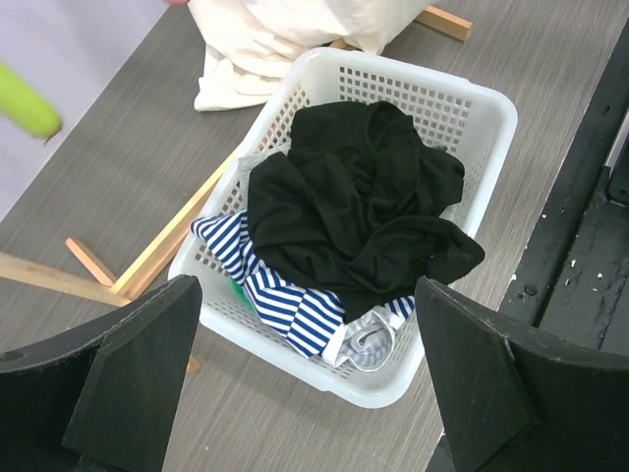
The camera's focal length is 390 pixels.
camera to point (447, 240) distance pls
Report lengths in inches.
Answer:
around 13.5in
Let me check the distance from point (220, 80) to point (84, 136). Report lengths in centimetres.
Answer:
around 25.7cm
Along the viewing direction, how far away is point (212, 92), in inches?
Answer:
around 22.8in
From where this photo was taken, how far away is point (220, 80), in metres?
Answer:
around 0.582m
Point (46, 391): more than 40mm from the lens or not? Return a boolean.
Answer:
true
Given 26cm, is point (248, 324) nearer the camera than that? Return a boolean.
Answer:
false
